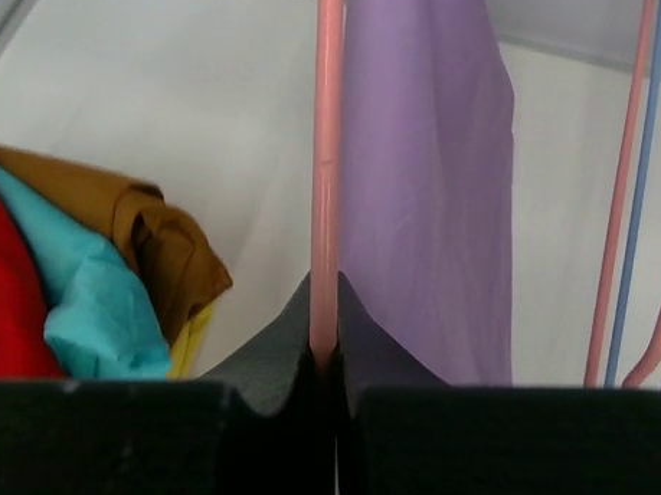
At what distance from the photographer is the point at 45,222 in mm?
333

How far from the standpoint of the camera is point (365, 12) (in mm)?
205

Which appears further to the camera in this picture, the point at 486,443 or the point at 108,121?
the point at 108,121

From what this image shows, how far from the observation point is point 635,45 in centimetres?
55.5

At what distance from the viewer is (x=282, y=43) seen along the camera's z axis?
624 mm

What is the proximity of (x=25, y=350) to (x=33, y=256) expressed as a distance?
3.21 inches

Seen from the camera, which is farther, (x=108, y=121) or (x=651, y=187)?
(x=108, y=121)

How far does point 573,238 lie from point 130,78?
19.70 inches

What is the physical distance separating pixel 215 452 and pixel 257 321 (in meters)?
0.491

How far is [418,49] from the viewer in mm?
205

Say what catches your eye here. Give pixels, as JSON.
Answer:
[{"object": "pink hanger", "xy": [329, 154]}, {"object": "lilac cloth", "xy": [428, 154]}]

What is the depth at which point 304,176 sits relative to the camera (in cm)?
56.5

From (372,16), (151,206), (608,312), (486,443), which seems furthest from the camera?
(608,312)

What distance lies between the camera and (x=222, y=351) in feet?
1.676

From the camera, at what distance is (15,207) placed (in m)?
0.346

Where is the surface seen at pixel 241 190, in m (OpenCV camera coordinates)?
(-0.090, -0.057, 0.565)

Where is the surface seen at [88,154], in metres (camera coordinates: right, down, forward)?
(-0.260, -0.100, 0.600)

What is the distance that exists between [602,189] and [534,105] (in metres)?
0.109
